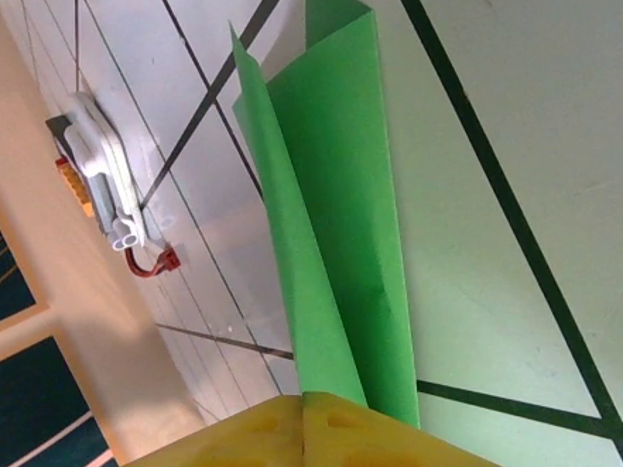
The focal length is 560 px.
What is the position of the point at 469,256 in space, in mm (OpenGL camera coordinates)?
(30, -4, -106)

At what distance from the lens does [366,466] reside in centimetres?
7.2

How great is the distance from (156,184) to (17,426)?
492mm

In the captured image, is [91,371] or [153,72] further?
[91,371]

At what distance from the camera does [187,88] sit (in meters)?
0.20

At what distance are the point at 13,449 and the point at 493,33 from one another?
0.73m

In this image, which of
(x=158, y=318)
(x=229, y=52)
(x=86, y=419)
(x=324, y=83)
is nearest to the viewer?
(x=324, y=83)

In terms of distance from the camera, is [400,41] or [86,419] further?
[86,419]

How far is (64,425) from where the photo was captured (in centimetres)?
66.2

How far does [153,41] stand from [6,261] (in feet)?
1.84

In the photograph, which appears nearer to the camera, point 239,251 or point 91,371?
point 239,251

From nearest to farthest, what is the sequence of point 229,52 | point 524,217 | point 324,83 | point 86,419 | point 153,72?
point 524,217 < point 324,83 < point 229,52 < point 153,72 < point 86,419

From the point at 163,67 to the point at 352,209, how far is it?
0.390 ft

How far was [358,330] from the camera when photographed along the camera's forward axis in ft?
0.47

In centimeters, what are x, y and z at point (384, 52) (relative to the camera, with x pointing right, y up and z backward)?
(1.3, 3.2, -10.0)

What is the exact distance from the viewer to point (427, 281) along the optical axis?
0.12 m

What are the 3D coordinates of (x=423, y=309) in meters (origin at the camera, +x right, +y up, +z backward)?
(0.025, -0.017, -0.128)

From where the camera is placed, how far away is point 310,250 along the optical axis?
0.411 ft

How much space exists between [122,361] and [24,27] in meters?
0.40

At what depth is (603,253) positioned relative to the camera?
0.263ft

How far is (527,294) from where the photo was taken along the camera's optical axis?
9.7cm

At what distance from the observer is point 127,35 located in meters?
0.23

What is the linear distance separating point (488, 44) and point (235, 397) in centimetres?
36.4
